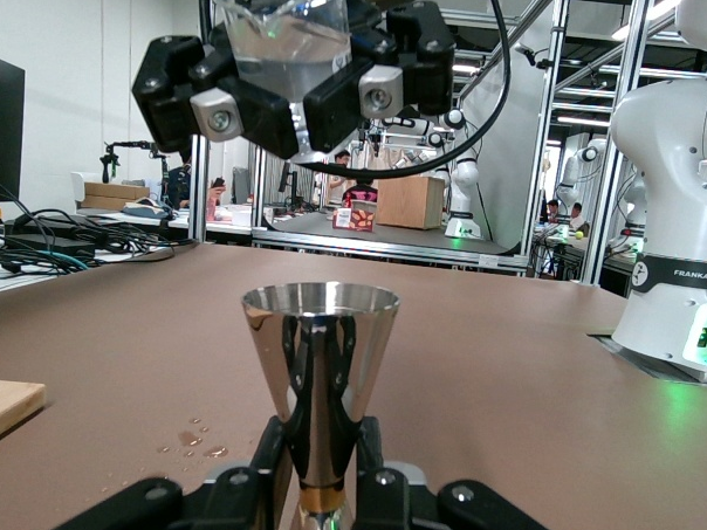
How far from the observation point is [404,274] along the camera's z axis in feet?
3.997

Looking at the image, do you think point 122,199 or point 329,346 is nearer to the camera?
point 329,346

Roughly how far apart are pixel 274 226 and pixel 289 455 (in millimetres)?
2112

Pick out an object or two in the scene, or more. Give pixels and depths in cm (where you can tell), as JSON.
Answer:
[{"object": "jigger", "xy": [321, 385], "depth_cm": 11.8}, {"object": "glass", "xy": [287, 39]}]

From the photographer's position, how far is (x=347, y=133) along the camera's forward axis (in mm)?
261

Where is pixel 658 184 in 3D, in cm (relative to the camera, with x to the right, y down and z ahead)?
(42.0, -11.1, 62.2)

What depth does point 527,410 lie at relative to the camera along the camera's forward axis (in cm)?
45.5

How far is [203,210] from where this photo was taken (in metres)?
1.364

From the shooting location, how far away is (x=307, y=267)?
117.1cm

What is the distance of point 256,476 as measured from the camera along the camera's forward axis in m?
0.119

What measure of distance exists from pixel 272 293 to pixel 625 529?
298mm

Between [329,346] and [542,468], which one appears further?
[542,468]

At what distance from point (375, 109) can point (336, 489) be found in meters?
0.201

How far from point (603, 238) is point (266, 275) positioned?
983 millimetres

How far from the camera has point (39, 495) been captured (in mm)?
270

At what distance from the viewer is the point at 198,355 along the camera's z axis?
1.682 ft

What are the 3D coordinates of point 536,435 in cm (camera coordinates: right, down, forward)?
(16.5, 15.4, 40.4)
